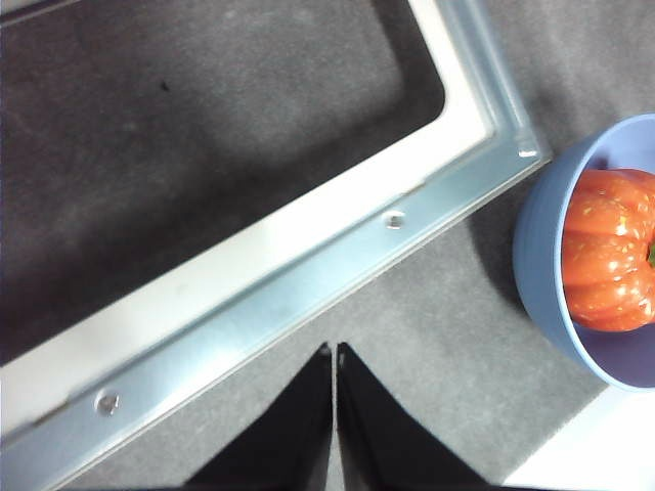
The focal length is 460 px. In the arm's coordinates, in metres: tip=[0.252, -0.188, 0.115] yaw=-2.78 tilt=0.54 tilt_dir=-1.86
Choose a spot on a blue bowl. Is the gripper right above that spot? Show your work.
Blue bowl: pixel (619, 357)
Where the gripper would land: (292, 334)
Gap right in the image ≈ 0.182 m
Gap up in the image ≈ -0.023 m
Image right, in the arm's axes = (cos(yaw), sin(yaw)) = (cos(-2.78), sin(-2.78)) = (-0.935, -0.354)
Image up, in the arm's axes = (-sin(yaw), cos(yaw)) = (0.354, -0.935)
Move = gap right * image right + gap up * image up = 0.182 * (-0.935, -0.354) + (-0.023) * (0.354, -0.935) = (-0.178, -0.043) m
Goal = tip + move = (0.252, -0.188) + (-0.178, -0.043) = (0.074, -0.231) m
Length of the move = sqrt((-0.178)^2 + (-0.043)^2) = 0.183 m
Lined up (within 0.02 m)? 0.183 >= 0.02, so no
